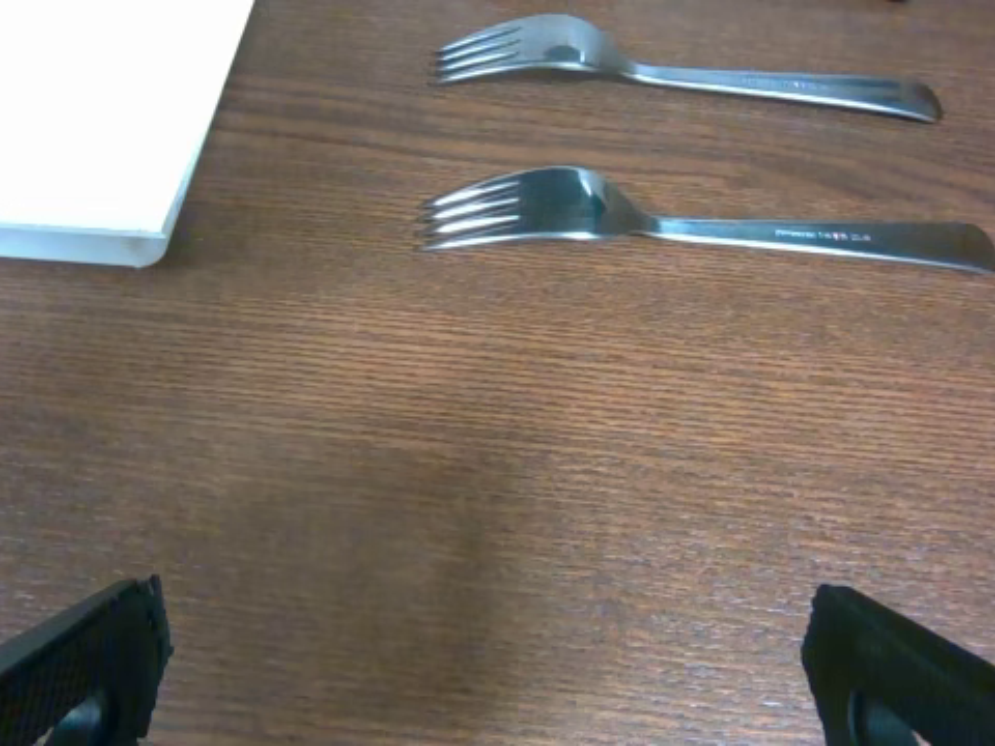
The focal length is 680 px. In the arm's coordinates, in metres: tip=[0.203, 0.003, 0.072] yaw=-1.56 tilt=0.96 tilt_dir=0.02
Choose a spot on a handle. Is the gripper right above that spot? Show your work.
Handle: at (944, 245)
Going straight down, the gripper lands at: (482, 674)
Error right in the picture ≈ 0.152 m
Error up in the picture ≈ 0.131 m
Picture right, in the arm's axes = (cos(yaw), sin(yaw)) = (cos(-1.56), sin(-1.56)) = (0.011, -1.000)
Picture up, in the arm's axes = (-sin(yaw), cos(yaw)) = (1.000, 0.011)
Move = error right * picture right + error up * picture up = 0.152 * (0.011, -1.000) + 0.131 * (1.000, 0.011) = (0.133, -0.151) m
Target = tip + move = (0.203, 0.003) + (0.133, -0.151) = (0.336, -0.148) m
Length of the move = sqrt(0.133^2 + (-0.151)^2) = 0.201 m
Lined up (within 0.02 m)? 0.201 >= 0.02, so no
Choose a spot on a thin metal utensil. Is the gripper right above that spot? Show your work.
Thin metal utensil: at (542, 42)
Going straight down, the gripper lands at: (482, 674)
Error right in the picture ≈ 0.020 m
Error up in the picture ≈ 0.213 m
Picture right, in the arm's axes = (cos(yaw), sin(yaw)) = (cos(-1.56), sin(-1.56)) = (0.011, -1.000)
Picture up, in the arm's axes = (-sin(yaw), cos(yaw)) = (1.000, 0.011)
Move = error right * picture right + error up * picture up = 0.020 * (0.011, -1.000) + 0.213 * (1.000, 0.011) = (0.213, -0.018) m
Target = tip + move = (0.203, 0.003) + (0.213, -0.018) = (0.416, -0.015) m
Length of the move = sqrt(0.213^2 + (-0.018)^2) = 0.214 m
Lined up (within 0.02 m)? 0.214 >= 0.02, so no
